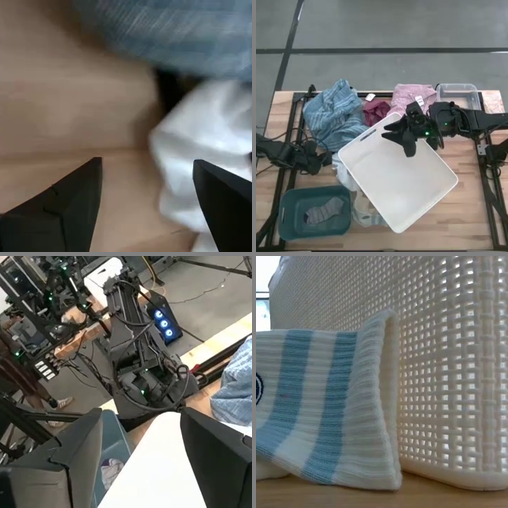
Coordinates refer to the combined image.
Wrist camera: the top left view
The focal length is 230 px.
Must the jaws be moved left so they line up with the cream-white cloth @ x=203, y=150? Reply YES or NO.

NO

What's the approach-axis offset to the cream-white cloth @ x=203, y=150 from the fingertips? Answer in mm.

Around 14 mm to go.

